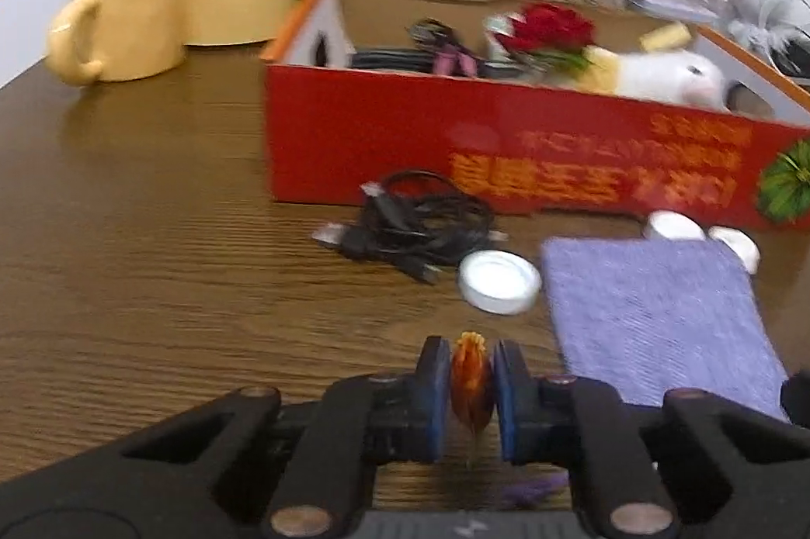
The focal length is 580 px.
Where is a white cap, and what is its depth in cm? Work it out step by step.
Position in the image: (496, 281)
Endpoints: (458, 282), (540, 282)
Span in the image = 540 − 458 = 82 px
Real span ≈ 3.4 cm
Distance from the camera = focal length × real span ÷ span in the image = 580 × 3.4 ÷ 82 = 24.0 cm
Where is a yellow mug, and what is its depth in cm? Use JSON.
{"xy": [120, 29], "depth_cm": 36.2}
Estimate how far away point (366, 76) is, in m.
0.24
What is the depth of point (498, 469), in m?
0.17
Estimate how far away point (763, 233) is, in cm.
31.5
